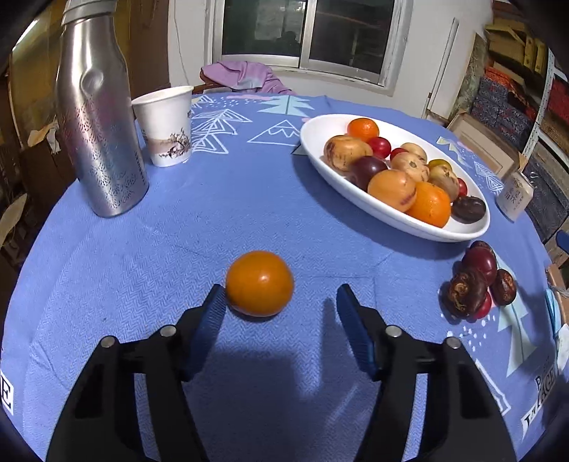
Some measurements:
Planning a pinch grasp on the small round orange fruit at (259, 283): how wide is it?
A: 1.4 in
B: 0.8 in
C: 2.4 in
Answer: A
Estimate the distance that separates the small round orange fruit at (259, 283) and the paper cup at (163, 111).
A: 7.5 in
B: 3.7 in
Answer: A
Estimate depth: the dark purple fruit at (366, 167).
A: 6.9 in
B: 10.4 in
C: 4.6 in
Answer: A
